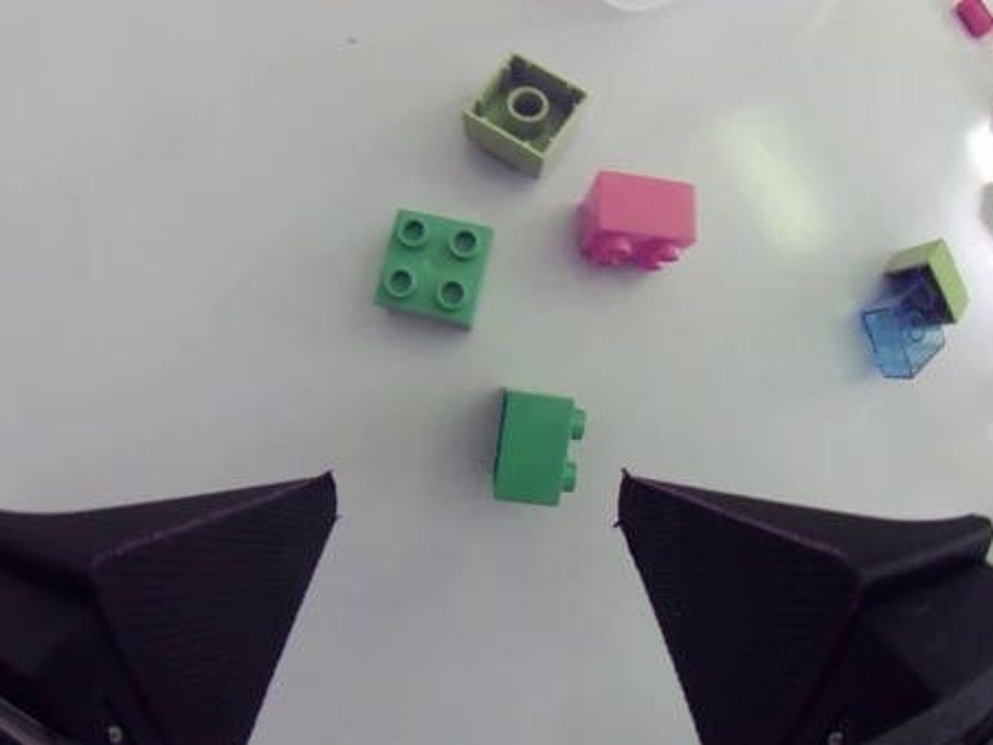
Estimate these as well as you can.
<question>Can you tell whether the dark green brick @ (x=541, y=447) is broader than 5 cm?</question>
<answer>no</answer>
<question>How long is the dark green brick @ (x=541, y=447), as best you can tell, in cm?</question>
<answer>I'd say 3.2 cm.</answer>
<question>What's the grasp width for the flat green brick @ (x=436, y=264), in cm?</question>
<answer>About 3.1 cm.</answer>
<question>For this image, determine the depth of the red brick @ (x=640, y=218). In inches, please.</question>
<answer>It's roughly 5.4 in from the lens.</answer>
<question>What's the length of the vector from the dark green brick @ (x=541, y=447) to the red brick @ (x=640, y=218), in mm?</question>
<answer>About 72 mm, straight-line.</answer>
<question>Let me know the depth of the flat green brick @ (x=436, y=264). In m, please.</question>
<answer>0.149 m.</answer>
